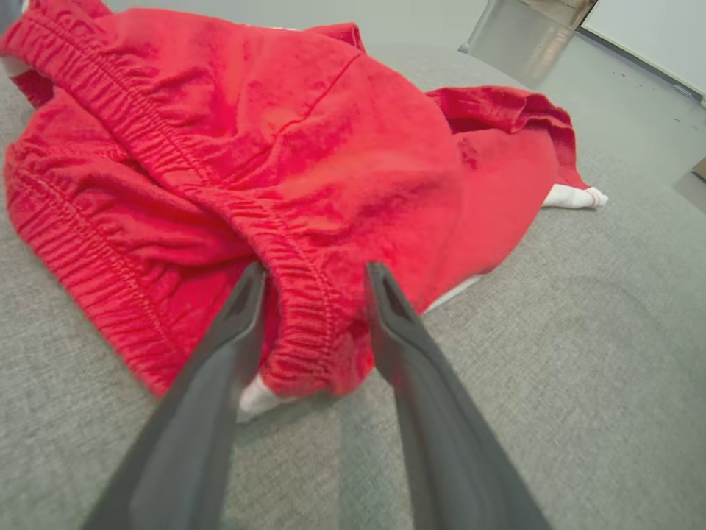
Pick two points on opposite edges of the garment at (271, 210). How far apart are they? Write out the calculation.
True size: about 21.9 cm
Opposite edges: (6, 186), (522, 234)
Size in the image = sqrt((522 - 6)^2 + (234 - 186)^2) = 518 px
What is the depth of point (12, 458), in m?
0.082
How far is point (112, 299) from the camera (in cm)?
10.7
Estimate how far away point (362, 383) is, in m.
0.119
